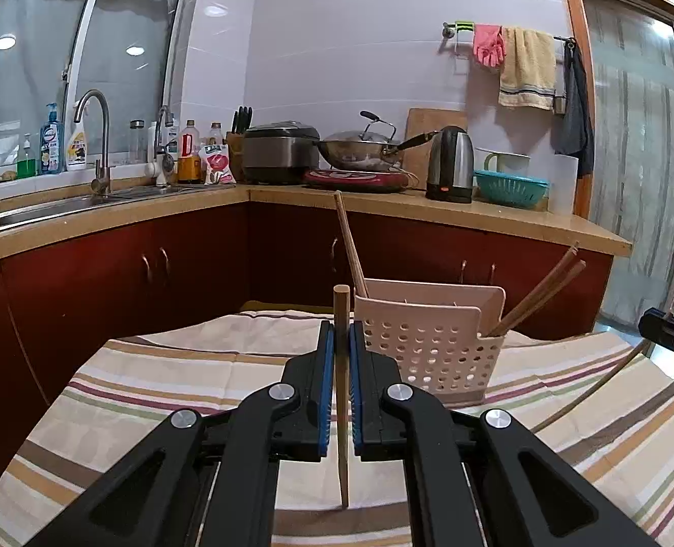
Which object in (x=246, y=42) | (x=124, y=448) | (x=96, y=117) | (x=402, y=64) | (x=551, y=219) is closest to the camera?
(x=124, y=448)

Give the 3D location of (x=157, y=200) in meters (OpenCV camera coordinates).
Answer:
(-0.471, -0.185, 0.710)

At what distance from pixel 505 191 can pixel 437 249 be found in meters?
0.39

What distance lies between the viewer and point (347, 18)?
1.16 m

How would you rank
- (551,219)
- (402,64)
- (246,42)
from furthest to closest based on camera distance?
(246,42), (402,64), (551,219)

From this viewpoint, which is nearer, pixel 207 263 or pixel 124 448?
pixel 124 448

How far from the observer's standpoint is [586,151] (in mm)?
832

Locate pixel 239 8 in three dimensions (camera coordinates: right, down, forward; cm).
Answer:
(-57.8, -150.3, 125.6)

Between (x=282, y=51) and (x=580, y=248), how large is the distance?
5.385 ft

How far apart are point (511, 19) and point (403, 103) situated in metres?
0.67

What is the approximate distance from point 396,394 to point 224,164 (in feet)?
4.13

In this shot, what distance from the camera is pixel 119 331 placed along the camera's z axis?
62.1 cm

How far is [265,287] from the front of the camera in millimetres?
1081

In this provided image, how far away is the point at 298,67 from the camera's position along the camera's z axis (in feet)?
4.47

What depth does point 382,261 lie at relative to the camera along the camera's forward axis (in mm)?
847

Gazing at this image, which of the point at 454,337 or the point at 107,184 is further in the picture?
the point at 107,184

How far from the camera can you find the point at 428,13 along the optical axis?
1.00m

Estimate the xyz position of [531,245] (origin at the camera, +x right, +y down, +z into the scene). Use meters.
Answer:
(0.474, -0.063, 0.658)

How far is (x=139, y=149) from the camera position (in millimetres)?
1114

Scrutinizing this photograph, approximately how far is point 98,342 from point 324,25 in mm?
1640

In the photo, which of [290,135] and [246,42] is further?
[246,42]

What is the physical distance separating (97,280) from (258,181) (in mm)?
727

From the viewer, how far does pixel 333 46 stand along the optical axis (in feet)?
4.10
